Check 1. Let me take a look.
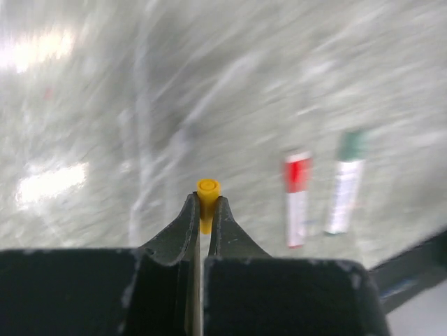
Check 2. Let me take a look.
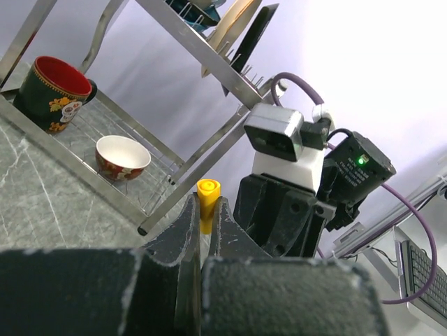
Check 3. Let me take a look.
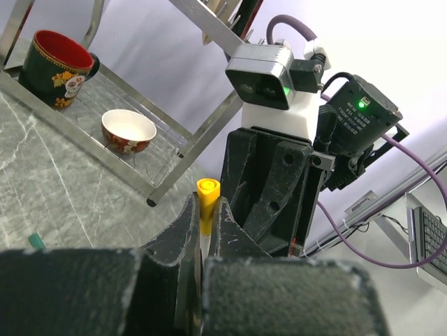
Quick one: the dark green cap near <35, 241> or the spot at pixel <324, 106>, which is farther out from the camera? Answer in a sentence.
Of the pair the spot at pixel <324, 106> and the dark green cap near <35, 241>, the one farther out is the dark green cap near <35, 241>.
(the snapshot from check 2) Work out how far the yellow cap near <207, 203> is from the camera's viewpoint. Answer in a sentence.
As far as I can tell, the yellow cap near <207, 203> is 13.1cm from the camera.
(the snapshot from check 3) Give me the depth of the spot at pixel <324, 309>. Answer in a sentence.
The distance between the lens and the spot at pixel <324, 309> is 3.0cm.
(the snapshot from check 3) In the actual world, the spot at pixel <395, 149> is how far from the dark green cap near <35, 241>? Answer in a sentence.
The estimated distance from the dark green cap near <35, 241> to the spot at pixel <395, 149> is 87.4cm.
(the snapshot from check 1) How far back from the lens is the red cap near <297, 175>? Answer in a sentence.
The camera depth at the red cap near <297, 175> is 26.5cm.
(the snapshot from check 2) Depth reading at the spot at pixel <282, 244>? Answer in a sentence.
The depth of the spot at pixel <282, 244> is 19.7cm.
